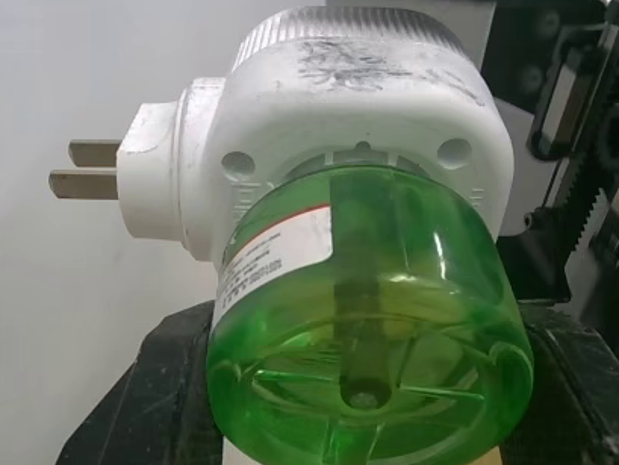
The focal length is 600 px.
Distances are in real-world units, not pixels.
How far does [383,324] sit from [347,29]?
0.050 meters

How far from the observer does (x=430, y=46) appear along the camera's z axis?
0.288ft

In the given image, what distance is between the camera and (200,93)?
0.311ft

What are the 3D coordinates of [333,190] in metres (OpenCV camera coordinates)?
(0.003, -0.005, 0.076)

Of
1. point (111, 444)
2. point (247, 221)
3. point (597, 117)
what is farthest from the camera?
point (597, 117)

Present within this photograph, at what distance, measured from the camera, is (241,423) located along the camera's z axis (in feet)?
0.238

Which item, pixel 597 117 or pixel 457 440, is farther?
pixel 597 117

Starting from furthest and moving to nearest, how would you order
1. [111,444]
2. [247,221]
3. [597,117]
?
1. [597,117]
2. [247,221]
3. [111,444]

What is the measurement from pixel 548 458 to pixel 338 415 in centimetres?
2.6

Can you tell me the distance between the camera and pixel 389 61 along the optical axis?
85 mm

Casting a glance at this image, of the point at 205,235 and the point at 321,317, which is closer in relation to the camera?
the point at 321,317

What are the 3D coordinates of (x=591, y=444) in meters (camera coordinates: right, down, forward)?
(0.029, 0.022, 0.061)

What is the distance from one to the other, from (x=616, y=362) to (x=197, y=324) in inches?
2.16

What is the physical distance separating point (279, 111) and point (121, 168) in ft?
0.088

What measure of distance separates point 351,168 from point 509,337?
0.096 feet

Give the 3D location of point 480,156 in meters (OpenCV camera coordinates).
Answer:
(0.024, -0.011, 0.084)

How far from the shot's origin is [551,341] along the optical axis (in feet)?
0.243

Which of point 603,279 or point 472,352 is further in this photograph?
point 603,279

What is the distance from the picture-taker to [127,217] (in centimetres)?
9.4

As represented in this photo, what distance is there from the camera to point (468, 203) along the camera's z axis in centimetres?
8.3

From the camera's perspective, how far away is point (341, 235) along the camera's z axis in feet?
0.227

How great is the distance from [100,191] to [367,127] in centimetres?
5.4

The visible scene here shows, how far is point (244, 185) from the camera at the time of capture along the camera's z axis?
8.6cm
